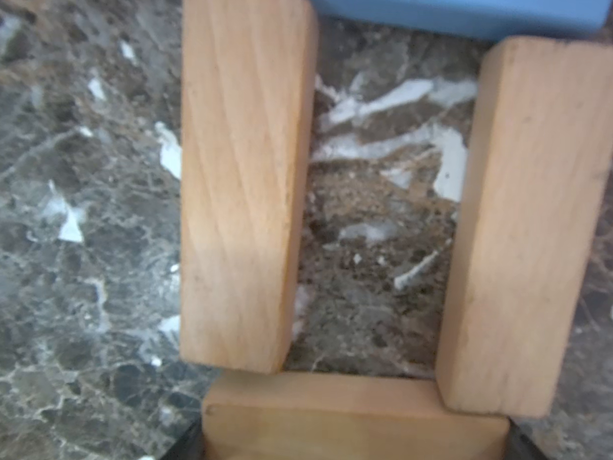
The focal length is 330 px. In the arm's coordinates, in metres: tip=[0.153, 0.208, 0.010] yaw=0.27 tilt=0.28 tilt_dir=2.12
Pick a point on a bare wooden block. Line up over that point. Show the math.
Bare wooden block: pixel (335, 435)
Spot straight below the gripper: (352, 435)
Error right in the picture: about -0.003 m
Error up in the picture: about 0.010 m
Picture right, in the arm's axes = (cos(yaw), sin(yaw)) = (cos(0.27), sin(0.27)) = (0.964, 0.267)
Picture up, in the arm's axes = (-sin(yaw), cos(yaw)) = (-0.267, 0.964)
Move = error right * picture right + error up * picture up = -0.003 * (0.964, 0.267) + 0.010 * (-0.267, 0.964) = (-0.006, 0.009) m
New position = tip + move = (0.153, 0.208) + (-0.006, 0.009) = (0.147, 0.217) m
Length of the move = sqrt((-0.006)^2 + 0.009^2) = 0.011 m
Lined up before the move (within 0.02 m)? 0.011 < 0.02, so yes
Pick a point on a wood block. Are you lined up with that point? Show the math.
Wood block: pixel (553, 88)
Spot straight below the gripper: (352, 435)
Error right in the picture: about 0.038 m
Error up in the picture: about 0.084 m
Picture right, in the arm's axes = (cos(yaw), sin(yaw)) = (cos(0.27), sin(0.27)) = (0.964, 0.267)
Picture up, in the arm's axes = (-sin(yaw), cos(yaw)) = (-0.267, 0.964)
Move = error right * picture right + error up * picture up = 0.038 * (0.964, 0.267) + 0.084 * (-0.267, 0.964) = (0.014, 0.091) m
New position = tip + move = (0.153, 0.208) + (0.014, 0.091) = (0.167, 0.299) m
Length of the move = sqrt(0.014^2 + 0.091^2) = 0.092 m
Lined up (within 0.02 m)? 0.092 >= 0.02, so no
